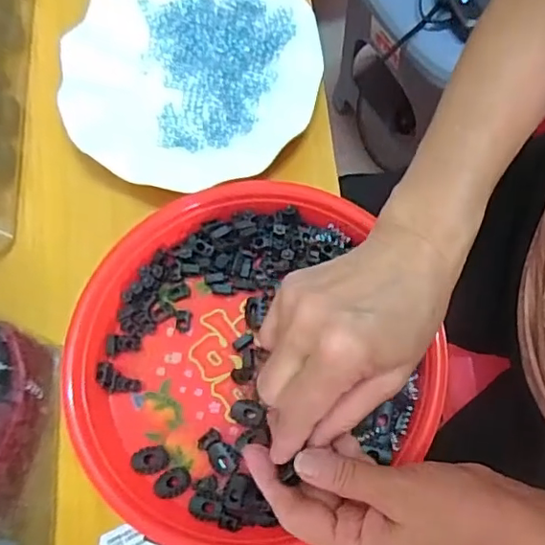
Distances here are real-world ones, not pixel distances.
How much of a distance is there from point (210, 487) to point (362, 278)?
187 millimetres

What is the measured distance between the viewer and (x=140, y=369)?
1.308 ft

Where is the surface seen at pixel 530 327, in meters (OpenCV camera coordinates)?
(0.190, 0.040, 0.379)

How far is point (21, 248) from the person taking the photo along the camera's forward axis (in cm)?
45.3

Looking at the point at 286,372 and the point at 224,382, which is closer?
the point at 286,372

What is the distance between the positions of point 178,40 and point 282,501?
34.8 cm

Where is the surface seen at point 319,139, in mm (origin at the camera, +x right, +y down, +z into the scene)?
(39, -100, 436)

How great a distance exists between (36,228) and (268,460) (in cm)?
26.7

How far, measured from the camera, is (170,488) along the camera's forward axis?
0.367 meters

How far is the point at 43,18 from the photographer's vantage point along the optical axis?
50.6 cm

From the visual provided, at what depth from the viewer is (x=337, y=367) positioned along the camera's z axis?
9.60 inches

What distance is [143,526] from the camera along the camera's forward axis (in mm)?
345

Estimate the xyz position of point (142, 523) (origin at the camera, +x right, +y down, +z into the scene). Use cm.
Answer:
(-7.8, 15.4, 34.6)

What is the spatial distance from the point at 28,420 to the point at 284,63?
299mm

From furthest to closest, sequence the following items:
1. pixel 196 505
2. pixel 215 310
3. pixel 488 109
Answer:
pixel 215 310 > pixel 196 505 > pixel 488 109

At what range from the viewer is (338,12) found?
1.124 m

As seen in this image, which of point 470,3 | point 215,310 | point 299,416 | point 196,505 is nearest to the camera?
point 299,416

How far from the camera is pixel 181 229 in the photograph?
409 millimetres

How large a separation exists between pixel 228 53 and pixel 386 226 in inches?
9.03

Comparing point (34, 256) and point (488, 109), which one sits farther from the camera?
point (34, 256)

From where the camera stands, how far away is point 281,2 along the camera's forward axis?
1.444 ft

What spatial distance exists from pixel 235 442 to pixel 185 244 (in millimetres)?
140

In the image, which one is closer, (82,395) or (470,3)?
(82,395)
